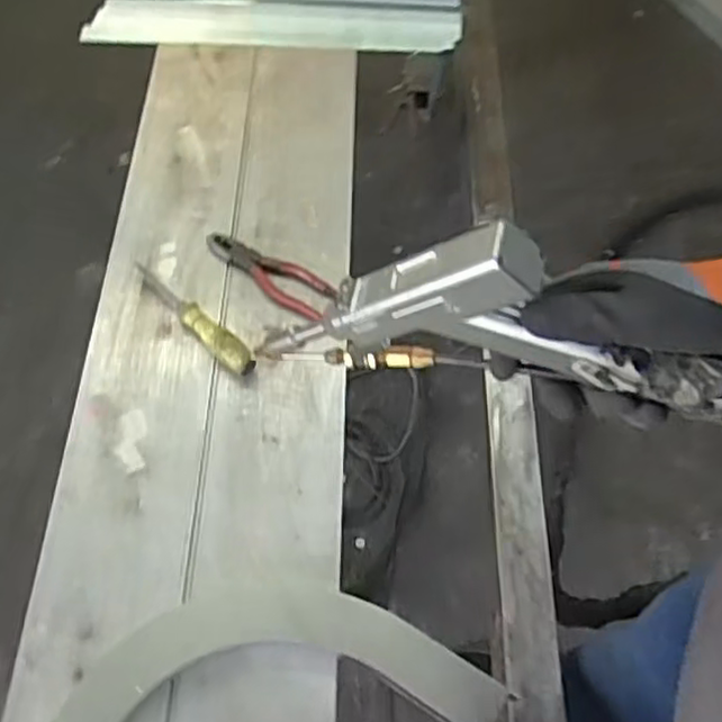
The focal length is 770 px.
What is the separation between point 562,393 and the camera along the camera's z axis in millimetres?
512

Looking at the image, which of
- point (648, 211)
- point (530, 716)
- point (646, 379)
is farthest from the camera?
point (648, 211)

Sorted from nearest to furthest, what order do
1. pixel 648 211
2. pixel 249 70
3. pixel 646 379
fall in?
pixel 646 379
pixel 249 70
pixel 648 211

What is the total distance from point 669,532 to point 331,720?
0.975m

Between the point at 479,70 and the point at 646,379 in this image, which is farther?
the point at 479,70

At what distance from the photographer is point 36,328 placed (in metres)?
1.675

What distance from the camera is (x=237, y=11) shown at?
1.150m

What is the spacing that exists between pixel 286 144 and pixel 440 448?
0.694 m

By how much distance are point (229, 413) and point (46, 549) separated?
0.237 meters

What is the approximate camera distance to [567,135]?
1.918m

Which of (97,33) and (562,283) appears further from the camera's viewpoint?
(97,33)

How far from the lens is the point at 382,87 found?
1.649m

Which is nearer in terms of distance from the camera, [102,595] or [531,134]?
[102,595]

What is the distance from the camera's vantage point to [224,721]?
67.1 centimetres

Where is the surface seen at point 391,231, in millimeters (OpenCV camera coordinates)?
(63, -294, 1760)

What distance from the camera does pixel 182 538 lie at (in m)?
0.771

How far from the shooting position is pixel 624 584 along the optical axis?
1469 mm

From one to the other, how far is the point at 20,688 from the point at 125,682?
110 millimetres

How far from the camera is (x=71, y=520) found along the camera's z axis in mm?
748

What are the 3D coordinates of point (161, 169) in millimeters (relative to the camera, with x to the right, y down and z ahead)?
(-268, -256, 999)

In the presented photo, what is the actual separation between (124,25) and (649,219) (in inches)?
49.65

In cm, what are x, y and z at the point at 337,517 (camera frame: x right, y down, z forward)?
(-2.6, 16.2, 79.8)

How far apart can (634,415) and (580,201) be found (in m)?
1.429
